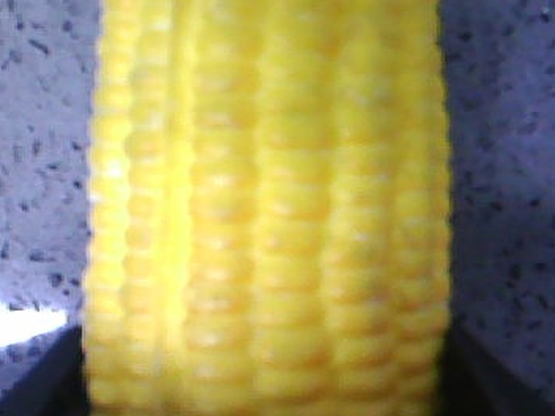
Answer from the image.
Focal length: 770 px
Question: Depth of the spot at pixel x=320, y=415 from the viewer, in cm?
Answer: 8.2 centimeters.

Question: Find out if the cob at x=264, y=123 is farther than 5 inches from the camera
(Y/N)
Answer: N.

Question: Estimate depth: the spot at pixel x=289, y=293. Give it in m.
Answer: 0.081 meters.

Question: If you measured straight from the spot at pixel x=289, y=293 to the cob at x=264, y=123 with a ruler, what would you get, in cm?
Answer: 1.8 centimeters.

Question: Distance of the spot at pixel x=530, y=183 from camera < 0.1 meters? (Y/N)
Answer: N.

